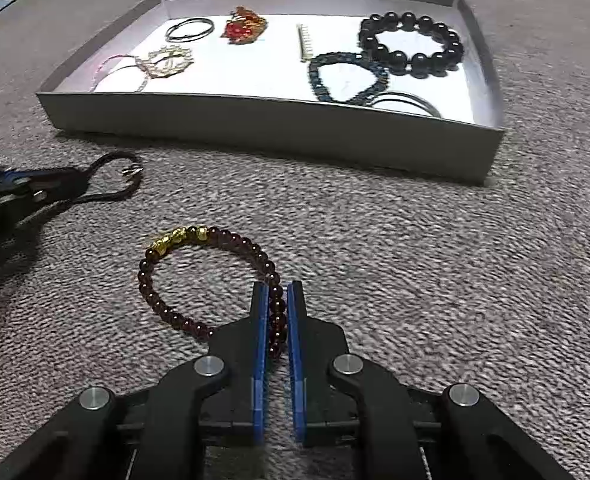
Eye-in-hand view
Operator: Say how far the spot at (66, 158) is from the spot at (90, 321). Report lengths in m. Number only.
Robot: 0.129
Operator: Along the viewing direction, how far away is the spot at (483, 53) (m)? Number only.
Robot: 0.189
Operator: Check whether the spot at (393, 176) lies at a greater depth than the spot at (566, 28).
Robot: No
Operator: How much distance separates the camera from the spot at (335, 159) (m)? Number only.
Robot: 0.182
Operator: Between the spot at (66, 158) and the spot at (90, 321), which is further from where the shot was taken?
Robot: spot at (66, 158)
